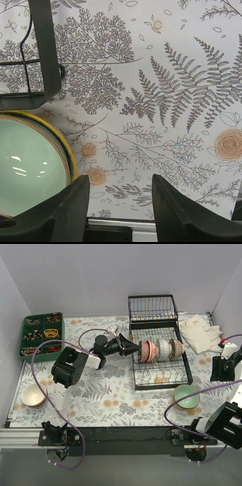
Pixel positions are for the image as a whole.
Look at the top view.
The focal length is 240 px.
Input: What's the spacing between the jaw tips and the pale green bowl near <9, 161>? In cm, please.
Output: 17.2 cm, roughly.
